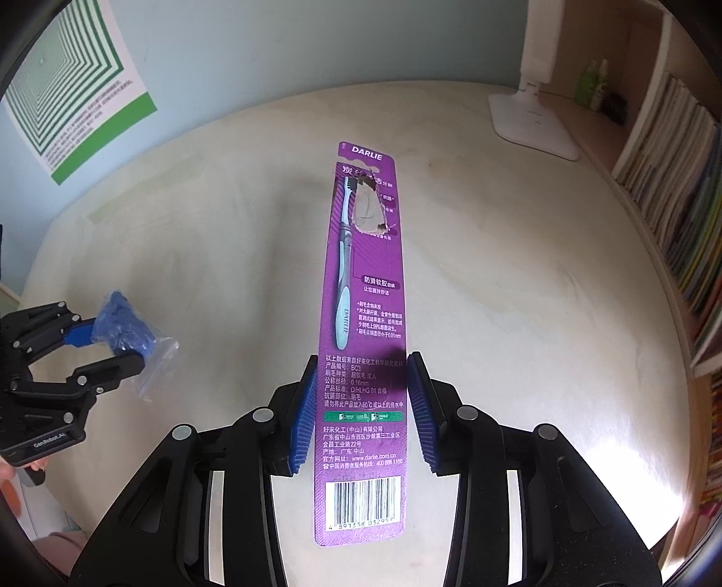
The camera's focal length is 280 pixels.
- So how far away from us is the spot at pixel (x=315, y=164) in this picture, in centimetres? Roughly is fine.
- About 26 centimetres.
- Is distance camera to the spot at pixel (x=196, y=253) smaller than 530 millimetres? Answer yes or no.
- Yes
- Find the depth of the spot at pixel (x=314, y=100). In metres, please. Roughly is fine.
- The depth is 0.34 metres.
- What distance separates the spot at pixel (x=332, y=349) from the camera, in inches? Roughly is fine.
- Depth: 5 inches.
